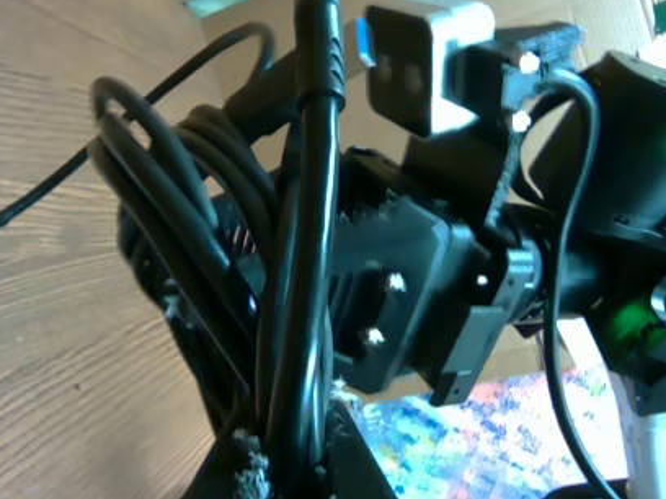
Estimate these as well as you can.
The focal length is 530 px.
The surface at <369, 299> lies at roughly 17.4 centimeters from the camera.
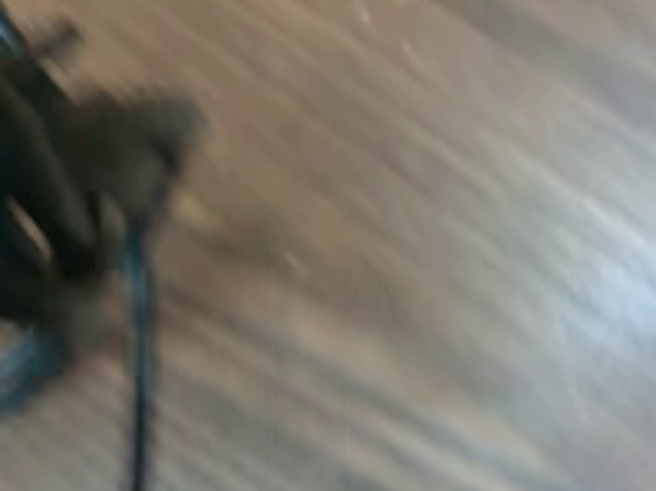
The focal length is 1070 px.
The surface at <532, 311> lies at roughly 28.2 centimeters from the camera.
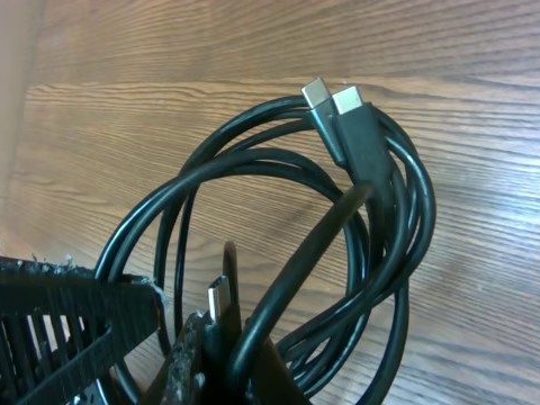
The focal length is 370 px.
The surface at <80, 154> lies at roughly 53.0 centimeters from the camera.
